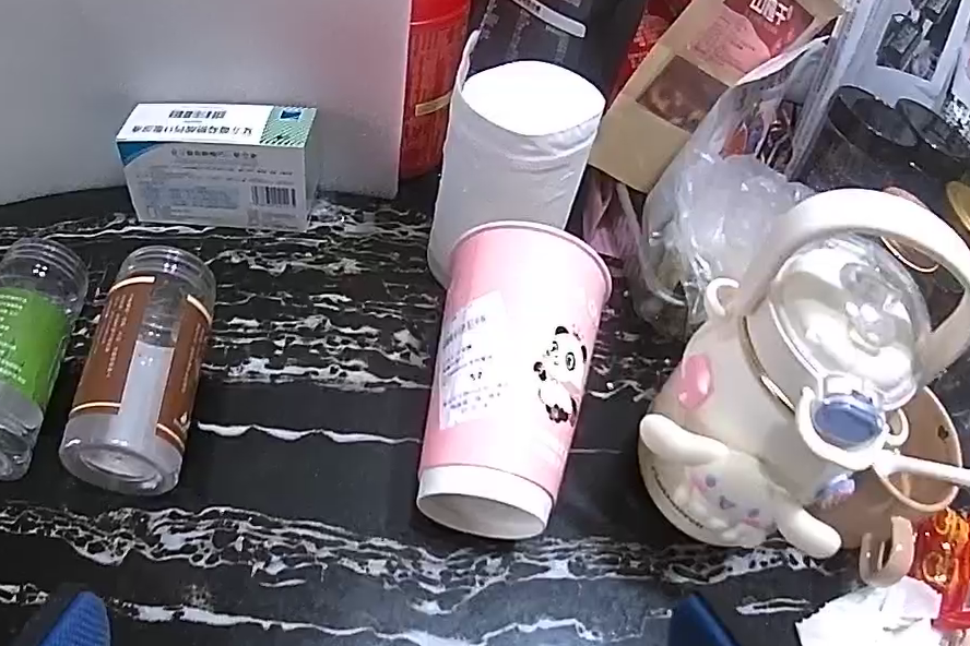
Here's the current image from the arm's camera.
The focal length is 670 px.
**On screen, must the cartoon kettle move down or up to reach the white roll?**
up

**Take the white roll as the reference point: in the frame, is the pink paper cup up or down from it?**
down

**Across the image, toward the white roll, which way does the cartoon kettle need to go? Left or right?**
left

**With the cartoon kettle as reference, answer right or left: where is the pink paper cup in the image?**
left

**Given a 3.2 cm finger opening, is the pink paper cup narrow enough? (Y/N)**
N

